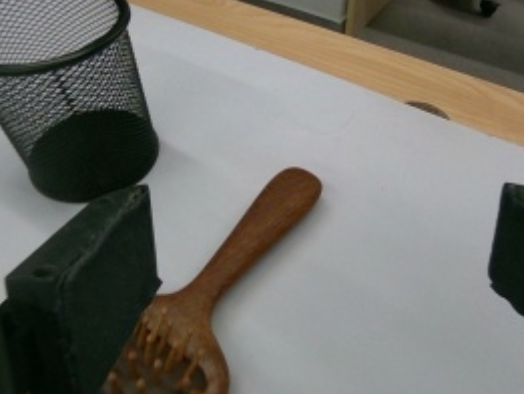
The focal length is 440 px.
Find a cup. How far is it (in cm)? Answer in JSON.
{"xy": [35, 37], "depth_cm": 25.7}
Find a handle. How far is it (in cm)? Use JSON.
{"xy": [288, 195], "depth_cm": 24.7}
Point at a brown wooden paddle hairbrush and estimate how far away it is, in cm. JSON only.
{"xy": [167, 380], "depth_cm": 17.8}
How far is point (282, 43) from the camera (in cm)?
42.4
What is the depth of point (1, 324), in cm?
6.1
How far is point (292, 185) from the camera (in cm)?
25.2
